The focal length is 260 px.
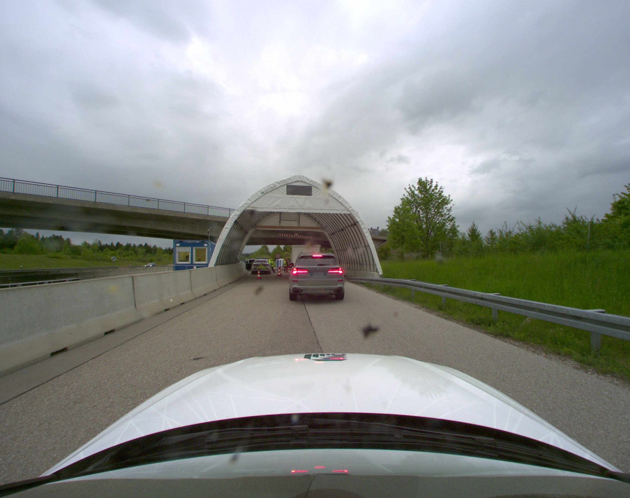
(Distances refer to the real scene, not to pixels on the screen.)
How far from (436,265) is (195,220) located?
2673cm

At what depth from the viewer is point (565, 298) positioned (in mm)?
5724

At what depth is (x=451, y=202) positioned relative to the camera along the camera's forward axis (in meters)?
31.6

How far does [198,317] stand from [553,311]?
24.6 feet

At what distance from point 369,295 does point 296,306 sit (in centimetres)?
345

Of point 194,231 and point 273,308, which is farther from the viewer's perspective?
point 194,231

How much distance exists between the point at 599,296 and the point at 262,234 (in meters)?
34.0

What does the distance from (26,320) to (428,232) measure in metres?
33.8

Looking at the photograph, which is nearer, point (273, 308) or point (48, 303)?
point (48, 303)

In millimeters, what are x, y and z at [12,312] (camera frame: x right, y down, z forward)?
(-4457, 932, 3915)

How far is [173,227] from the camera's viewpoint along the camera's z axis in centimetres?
3019

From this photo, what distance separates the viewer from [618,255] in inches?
268

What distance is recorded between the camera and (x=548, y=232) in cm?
1404

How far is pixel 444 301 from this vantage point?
308 inches

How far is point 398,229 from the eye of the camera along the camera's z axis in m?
25.9

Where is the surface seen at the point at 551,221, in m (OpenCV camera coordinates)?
(14.55, -1.66, 15.53)

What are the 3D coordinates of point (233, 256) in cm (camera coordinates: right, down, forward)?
(-716, 69, 2308)

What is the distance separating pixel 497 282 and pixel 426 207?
25.1 metres

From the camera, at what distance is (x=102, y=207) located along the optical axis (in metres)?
25.1

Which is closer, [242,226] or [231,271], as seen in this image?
[231,271]

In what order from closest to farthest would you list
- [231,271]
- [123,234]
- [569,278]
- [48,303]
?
[48,303]
[569,278]
[231,271]
[123,234]

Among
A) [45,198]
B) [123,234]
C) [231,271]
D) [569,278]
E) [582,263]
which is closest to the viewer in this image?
[569,278]

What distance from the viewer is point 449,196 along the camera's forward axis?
31752 millimetres
